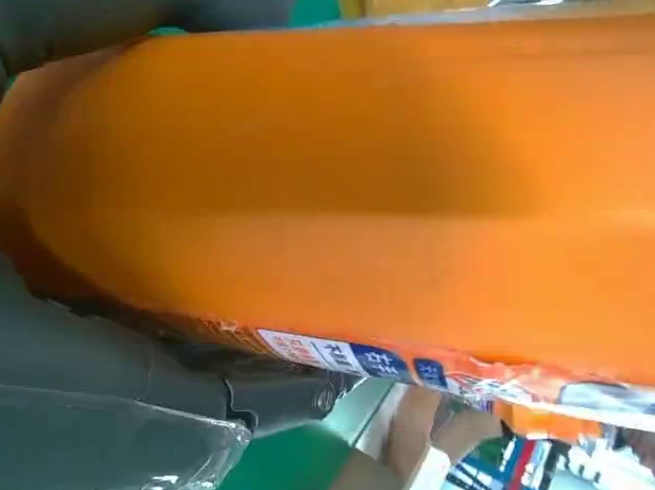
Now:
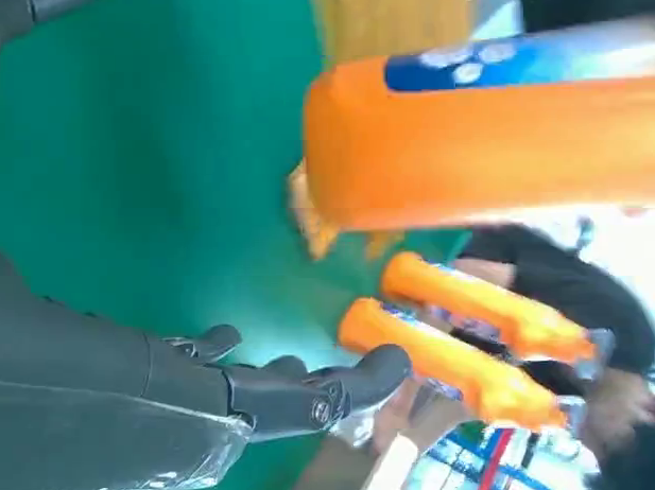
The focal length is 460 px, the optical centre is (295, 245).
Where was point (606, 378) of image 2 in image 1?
hidden
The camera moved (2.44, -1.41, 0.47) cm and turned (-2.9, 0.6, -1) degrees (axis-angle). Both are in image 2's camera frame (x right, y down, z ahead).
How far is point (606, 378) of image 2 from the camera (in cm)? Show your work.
Same point in image 1: hidden, so can't triangulate
Depth by eye ~ 93.0 cm
